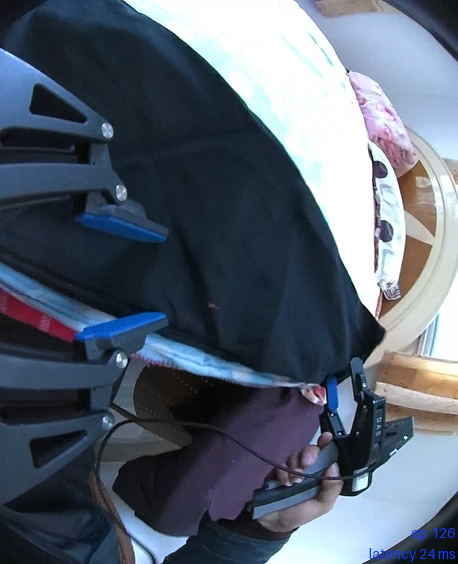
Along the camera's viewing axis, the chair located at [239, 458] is 21.8 cm out.
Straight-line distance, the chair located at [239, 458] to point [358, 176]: 68.3 cm.
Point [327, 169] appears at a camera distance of 26.0 cm.
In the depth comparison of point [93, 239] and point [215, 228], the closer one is point [93, 239].
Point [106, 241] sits 10.2 cm from the camera.
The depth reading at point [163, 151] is 11.4 cm.
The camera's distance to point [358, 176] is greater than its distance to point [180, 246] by 32.8 cm.
